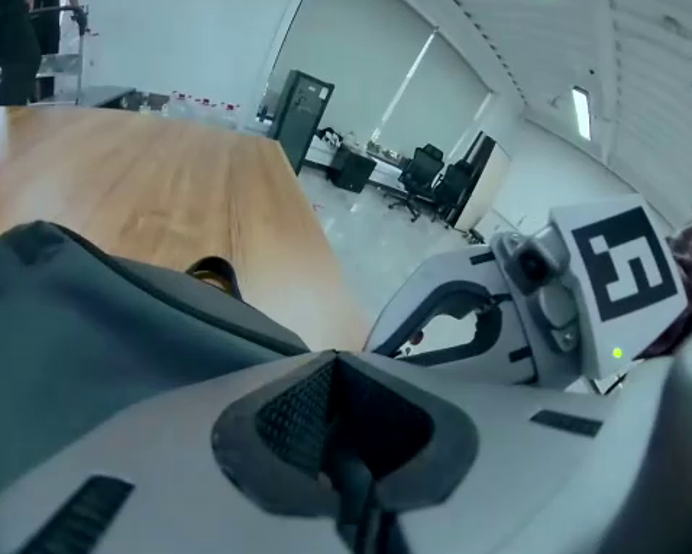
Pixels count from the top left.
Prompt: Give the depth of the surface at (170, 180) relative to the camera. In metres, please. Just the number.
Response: 0.24

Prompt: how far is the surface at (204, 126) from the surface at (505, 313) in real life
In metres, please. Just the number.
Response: 0.69

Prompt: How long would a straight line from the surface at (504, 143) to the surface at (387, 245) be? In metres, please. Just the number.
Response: 3.72

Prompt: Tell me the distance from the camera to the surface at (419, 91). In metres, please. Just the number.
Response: 2.36

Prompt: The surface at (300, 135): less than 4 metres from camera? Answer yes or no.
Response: Yes.

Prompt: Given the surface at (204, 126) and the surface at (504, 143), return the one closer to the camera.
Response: surface at (204, 126)

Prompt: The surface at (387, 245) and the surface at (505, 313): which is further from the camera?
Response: surface at (387, 245)

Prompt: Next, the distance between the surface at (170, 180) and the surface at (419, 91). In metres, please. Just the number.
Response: 3.52

